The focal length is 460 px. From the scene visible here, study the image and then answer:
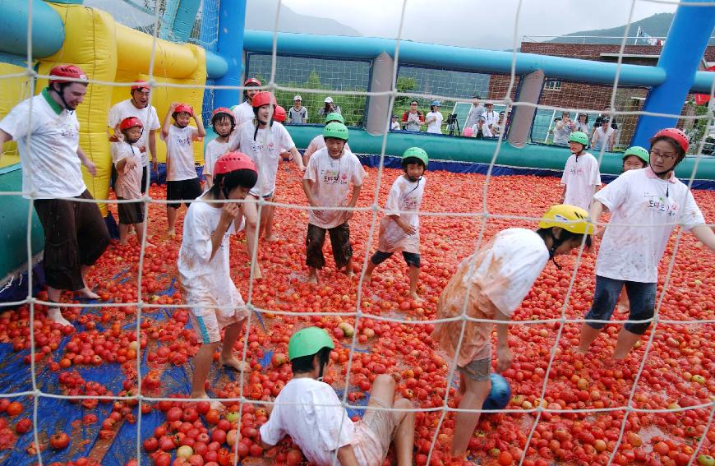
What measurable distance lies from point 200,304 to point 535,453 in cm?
213

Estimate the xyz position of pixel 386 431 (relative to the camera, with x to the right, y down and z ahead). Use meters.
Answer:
(0.15, 1.04, 2.39)

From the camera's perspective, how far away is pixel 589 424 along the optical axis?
296 centimetres

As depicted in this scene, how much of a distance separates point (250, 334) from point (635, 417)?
2765 millimetres

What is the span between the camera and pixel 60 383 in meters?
2.87

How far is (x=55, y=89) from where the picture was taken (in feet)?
9.95

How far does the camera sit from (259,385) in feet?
9.69

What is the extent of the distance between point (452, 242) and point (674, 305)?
8.61 ft

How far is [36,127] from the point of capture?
9.95 feet

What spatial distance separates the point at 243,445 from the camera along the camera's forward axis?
2498 mm

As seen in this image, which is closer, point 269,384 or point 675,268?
point 269,384

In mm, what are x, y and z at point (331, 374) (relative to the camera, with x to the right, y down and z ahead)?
(-181, 989, 3207)

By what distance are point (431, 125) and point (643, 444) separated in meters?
12.1

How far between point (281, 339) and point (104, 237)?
5.36 feet

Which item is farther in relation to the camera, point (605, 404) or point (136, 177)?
point (136, 177)

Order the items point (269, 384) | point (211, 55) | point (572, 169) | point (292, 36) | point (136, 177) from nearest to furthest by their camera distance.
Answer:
point (269, 384) → point (136, 177) → point (572, 169) → point (211, 55) → point (292, 36)

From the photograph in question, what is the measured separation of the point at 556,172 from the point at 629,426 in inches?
401

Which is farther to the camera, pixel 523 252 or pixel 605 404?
pixel 605 404

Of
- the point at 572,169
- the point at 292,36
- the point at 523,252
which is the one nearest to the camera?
the point at 523,252

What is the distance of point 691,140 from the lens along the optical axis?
16359mm

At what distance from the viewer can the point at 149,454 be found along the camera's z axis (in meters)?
2.46

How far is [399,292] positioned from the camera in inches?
181

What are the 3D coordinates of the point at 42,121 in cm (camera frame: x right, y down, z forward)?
(-208, -74, 303)
